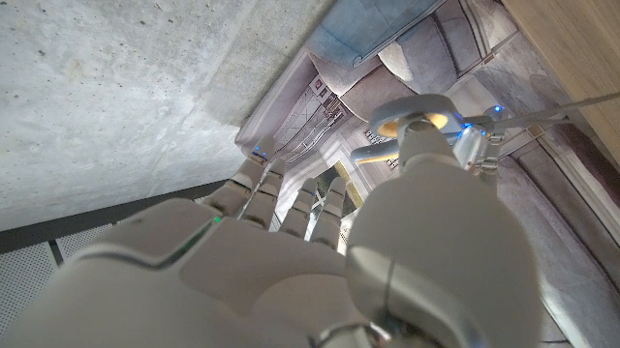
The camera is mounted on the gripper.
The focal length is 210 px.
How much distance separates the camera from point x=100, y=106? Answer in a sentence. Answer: Point x=100, y=106 sits 59.2 centimetres from the camera.
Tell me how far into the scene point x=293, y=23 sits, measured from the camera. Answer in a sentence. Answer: Along the camera's viewing axis, point x=293, y=23 is 70.7 centimetres out.
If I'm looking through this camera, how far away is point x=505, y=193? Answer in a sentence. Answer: The camera sees point x=505, y=193 at a depth of 51.0 centimetres.
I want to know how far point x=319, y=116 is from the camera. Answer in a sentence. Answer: From the lens, point x=319, y=116 is about 78.1 centimetres away.
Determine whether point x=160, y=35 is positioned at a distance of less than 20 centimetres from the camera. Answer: nope
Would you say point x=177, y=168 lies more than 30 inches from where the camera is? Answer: yep
